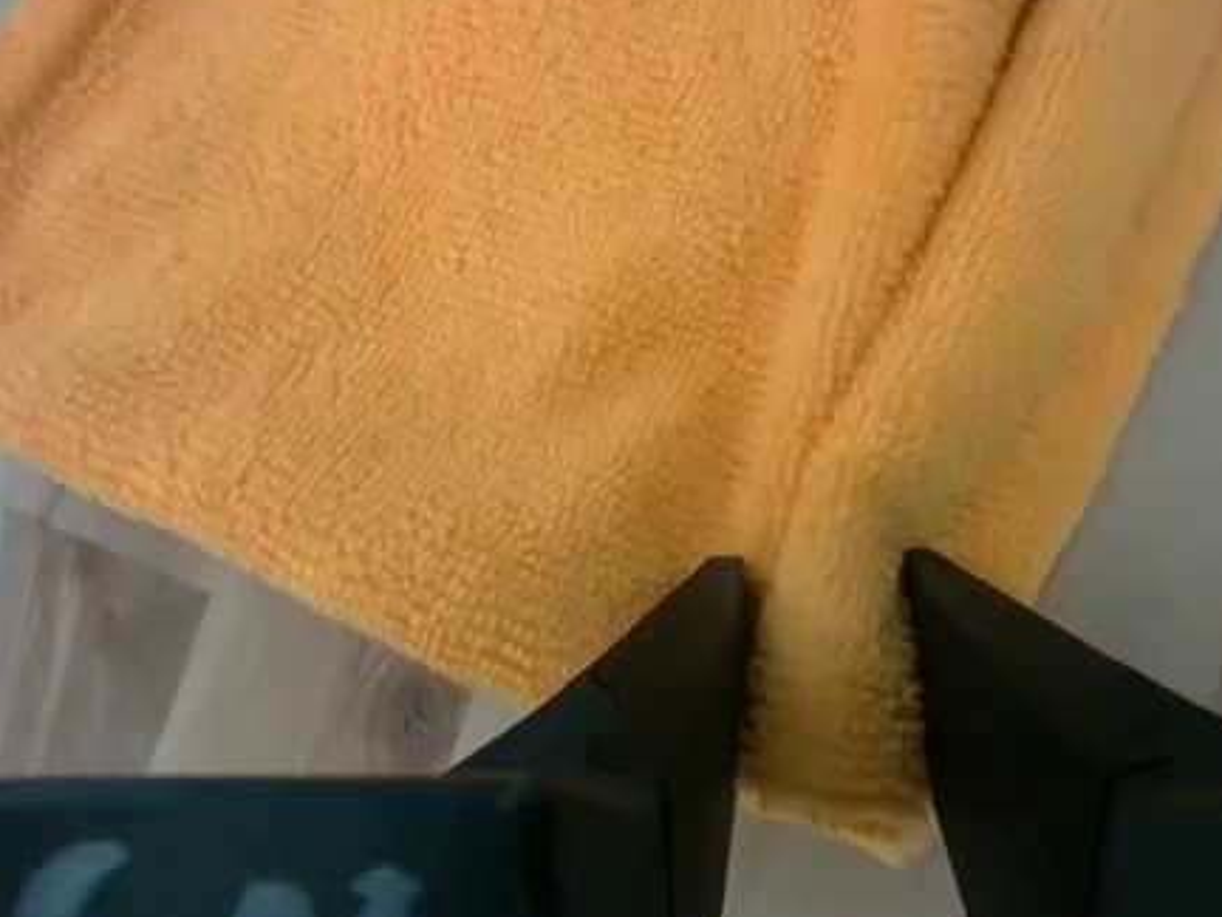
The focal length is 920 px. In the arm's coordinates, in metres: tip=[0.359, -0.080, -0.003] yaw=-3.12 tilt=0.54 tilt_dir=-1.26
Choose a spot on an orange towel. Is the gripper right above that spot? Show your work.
Orange towel: pixel (524, 258)
Where the gripper would land: (814, 596)
Offset right in the image: about -0.039 m
Offset up in the image: about 0.045 m
Image right, in the arm's axes = (cos(yaw), sin(yaw)) = (cos(-3.12), sin(-3.12)) = (-1.000, -0.022)
Image up, in the arm's axes = (-sin(yaw), cos(yaw)) = (0.022, -1.000)
Move = offset right * image right + offset up * image up = -0.039 * (-1.000, -0.022) + 0.045 * (0.022, -1.000) = (0.040, -0.044) m
Target = tip + move = (0.359, -0.080) + (0.040, -0.044) = (0.399, -0.124) m
Distance to move = sqrt(0.040^2 + (-0.044)^2) = 0.059 m
Lined up (within 0.02 m)? 0.059 >= 0.02, so no
